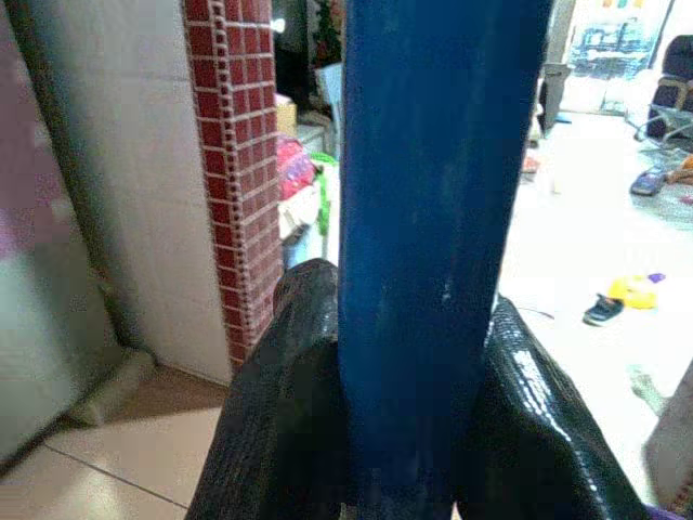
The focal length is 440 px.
1. Tell me the distance from the viewpoint to the spot at 80,103.
(a) 89 cm
(b) 42 cm
(c) 188 cm
a
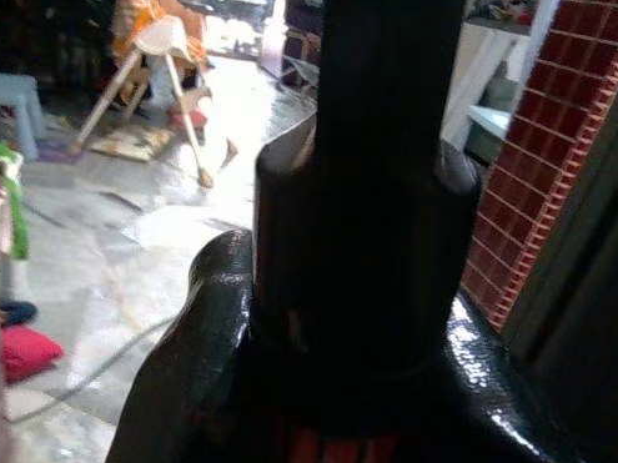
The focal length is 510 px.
2. Tell me the distance from the viewpoint to the spot at 43,347.
(a) 227 cm
(b) 55 cm
(c) 112 cm
(d) 463 cm
c
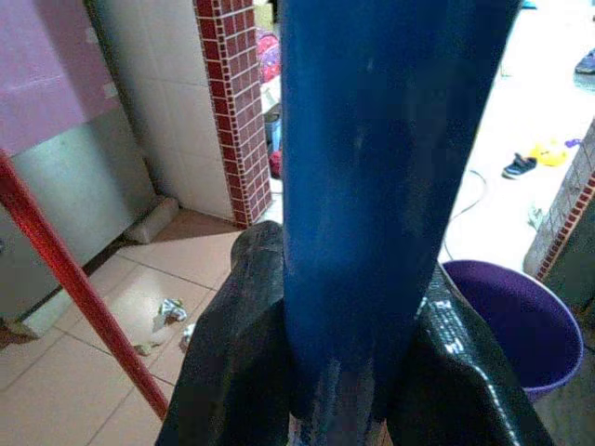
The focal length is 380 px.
3. Tell me the distance from the viewpoint to the spot at 195,295.
(a) 31 cm
(b) 59 cm
(c) 111 cm
c
